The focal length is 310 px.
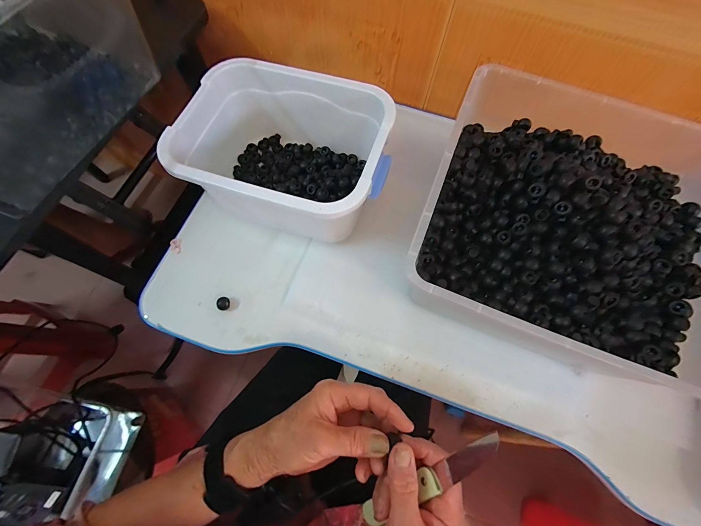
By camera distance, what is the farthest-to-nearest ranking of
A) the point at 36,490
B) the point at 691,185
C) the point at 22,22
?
the point at 36,490 > the point at 22,22 > the point at 691,185

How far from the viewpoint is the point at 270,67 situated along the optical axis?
41.0 centimetres

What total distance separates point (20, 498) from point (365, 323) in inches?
27.12

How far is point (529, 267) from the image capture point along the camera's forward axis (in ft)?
1.034

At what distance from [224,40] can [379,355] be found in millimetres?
578

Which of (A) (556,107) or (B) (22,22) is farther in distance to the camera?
(B) (22,22)

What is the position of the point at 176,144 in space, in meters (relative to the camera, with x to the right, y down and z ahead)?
(-0.209, -0.142, 0.369)

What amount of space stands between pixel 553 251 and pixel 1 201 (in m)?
0.594

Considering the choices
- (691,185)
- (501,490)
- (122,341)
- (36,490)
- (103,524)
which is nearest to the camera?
(103,524)

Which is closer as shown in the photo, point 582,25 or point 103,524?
point 103,524

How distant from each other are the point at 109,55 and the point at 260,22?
23.3cm

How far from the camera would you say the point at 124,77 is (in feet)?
1.325

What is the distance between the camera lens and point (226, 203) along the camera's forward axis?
1.495ft

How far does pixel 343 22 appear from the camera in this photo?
45.8cm

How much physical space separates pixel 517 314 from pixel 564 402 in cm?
18.2

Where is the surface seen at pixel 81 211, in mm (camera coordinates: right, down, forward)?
(-844, -161, 961)

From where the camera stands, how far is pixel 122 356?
1040mm

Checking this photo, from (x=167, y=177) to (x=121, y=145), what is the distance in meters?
0.239

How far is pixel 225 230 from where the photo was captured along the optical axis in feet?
1.492

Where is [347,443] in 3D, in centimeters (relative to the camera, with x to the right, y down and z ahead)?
(-0.2, 15.4, 26.3)

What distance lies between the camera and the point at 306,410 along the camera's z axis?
283 mm

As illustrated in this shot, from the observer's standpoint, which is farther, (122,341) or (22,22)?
(122,341)

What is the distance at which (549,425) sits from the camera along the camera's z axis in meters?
0.375
